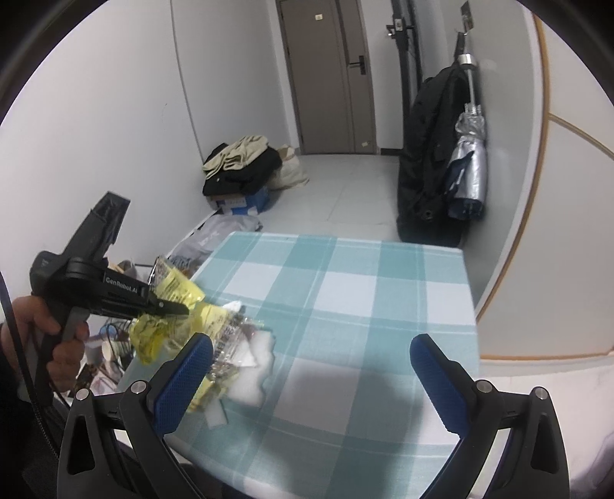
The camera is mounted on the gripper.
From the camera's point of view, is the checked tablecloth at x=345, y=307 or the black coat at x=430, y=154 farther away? the black coat
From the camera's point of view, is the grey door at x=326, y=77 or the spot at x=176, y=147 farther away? the grey door at x=326, y=77
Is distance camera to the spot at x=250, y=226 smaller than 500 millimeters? nope
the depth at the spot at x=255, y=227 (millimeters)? 1216 millimeters
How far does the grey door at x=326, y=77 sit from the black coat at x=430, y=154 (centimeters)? 219.1 centimeters
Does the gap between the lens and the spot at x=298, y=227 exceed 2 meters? nope
